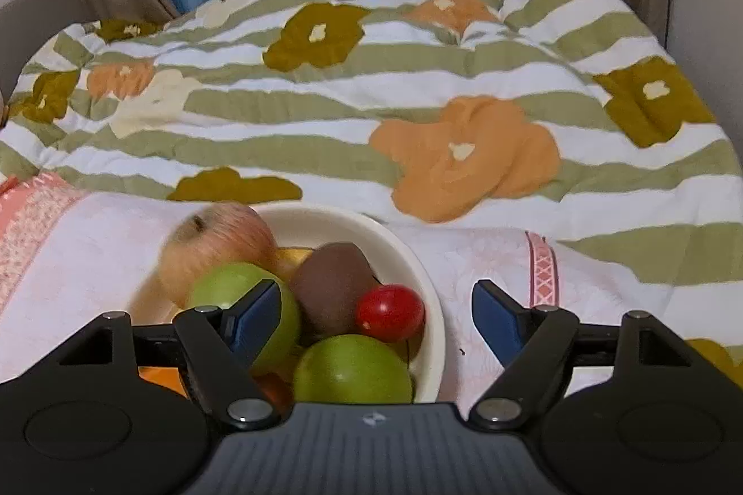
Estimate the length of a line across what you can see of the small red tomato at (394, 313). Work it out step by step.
True span ≈ 3.3 cm
Edge pixels: (356, 313), (424, 313)
Span in the image = 424 - 356 = 68 px
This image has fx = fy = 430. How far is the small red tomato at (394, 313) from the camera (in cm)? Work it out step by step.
Distance = focal length · true span / span in the image = 430 · 3.3 / 68 = 20.9 cm
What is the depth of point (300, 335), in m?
0.204
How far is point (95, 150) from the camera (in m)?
0.819
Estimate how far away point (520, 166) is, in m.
0.546
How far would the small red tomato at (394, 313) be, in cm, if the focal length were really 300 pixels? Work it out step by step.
Distance = focal length · true span / span in the image = 300 · 3.3 / 68 = 14.6 cm
